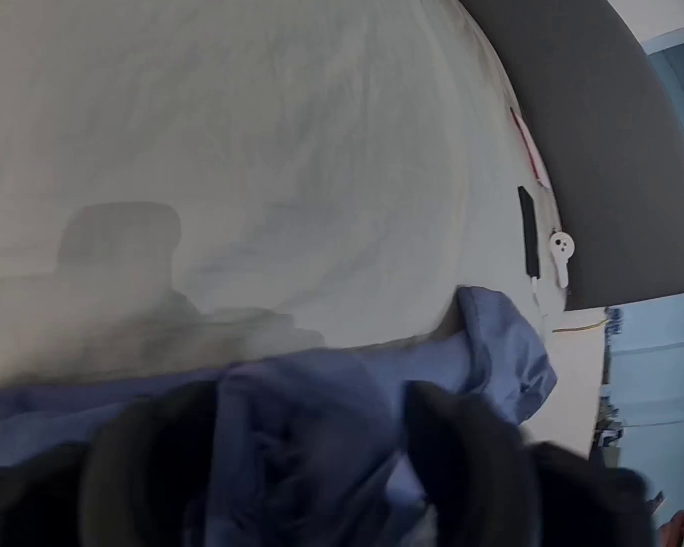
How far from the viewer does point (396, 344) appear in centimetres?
19.0

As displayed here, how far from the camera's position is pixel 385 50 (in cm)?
24.2

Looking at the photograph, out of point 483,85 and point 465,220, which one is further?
point 483,85

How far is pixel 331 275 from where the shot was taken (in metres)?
0.161

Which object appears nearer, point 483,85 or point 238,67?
point 238,67

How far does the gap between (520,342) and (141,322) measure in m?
0.262

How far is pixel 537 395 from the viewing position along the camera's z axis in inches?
8.61

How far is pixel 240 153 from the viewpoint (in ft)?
0.438

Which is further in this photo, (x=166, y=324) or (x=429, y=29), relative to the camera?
(x=429, y=29)

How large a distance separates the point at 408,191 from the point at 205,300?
17.0 cm

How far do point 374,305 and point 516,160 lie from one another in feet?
1.670

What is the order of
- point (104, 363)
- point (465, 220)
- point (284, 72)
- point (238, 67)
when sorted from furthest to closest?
1. point (465, 220)
2. point (284, 72)
3. point (238, 67)
4. point (104, 363)

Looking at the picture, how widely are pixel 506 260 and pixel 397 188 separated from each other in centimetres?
23.4

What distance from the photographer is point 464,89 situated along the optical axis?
374mm

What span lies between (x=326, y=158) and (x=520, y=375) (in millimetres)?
234

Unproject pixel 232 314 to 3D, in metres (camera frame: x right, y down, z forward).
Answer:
(-0.049, 0.019, 0.123)

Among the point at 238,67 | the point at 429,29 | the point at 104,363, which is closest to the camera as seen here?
the point at 104,363

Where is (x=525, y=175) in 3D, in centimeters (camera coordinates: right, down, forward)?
(39.6, -19.9, 50.8)

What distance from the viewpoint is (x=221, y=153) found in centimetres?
12.7

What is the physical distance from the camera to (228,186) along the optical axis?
12.8 centimetres

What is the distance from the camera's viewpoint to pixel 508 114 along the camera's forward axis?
0.543 m

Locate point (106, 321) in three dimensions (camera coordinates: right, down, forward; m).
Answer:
(-0.094, 0.021, 0.088)

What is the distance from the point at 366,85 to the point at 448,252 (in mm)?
160
